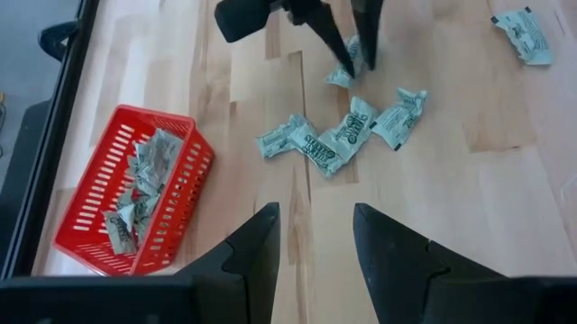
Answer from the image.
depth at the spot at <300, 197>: 26.2 cm
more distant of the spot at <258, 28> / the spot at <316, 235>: The spot at <316, 235>
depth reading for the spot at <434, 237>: 21.6 cm
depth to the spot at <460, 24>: 26.0 cm
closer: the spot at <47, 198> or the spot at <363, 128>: The spot at <363, 128>
